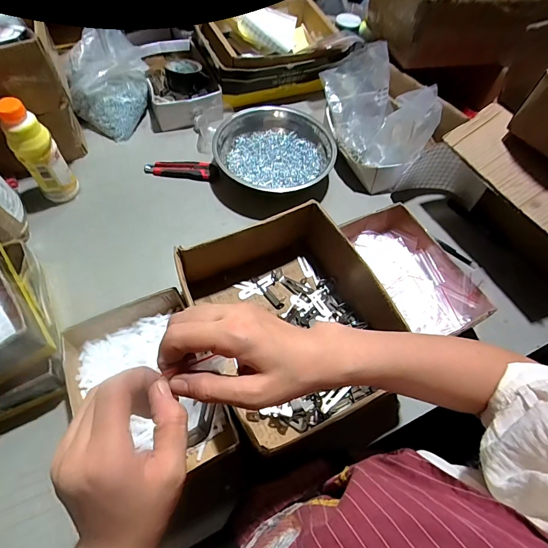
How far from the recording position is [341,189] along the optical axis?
0.763m

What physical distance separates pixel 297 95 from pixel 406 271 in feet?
1.746

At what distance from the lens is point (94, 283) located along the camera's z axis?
2.066 feet

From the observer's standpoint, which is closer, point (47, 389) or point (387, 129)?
point (47, 389)

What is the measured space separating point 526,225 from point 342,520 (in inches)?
22.24

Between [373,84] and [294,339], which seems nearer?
[294,339]

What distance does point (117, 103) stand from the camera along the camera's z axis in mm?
767

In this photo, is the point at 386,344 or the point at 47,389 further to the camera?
the point at 47,389

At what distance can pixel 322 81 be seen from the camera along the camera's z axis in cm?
79.0

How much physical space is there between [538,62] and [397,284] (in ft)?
1.259

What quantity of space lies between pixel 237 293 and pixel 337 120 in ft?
1.515

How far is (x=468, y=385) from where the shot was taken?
0.320 meters

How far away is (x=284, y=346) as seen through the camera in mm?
261

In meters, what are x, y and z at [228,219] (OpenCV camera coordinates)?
(-0.091, -0.110, 0.701)

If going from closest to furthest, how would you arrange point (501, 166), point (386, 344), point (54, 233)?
1. point (386, 344)
2. point (501, 166)
3. point (54, 233)

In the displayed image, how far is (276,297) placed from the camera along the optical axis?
610 millimetres

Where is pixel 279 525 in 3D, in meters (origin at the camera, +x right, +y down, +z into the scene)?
(0.005, 0.203, 0.284)

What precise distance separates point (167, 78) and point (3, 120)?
42.0 centimetres

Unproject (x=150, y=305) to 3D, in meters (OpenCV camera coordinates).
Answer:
(-0.191, 0.048, 0.542)

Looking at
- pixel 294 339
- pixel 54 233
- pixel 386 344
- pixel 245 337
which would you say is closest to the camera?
pixel 245 337

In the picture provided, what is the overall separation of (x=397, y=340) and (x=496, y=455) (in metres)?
0.113

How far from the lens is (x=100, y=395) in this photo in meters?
0.228

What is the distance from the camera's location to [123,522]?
0.714 feet
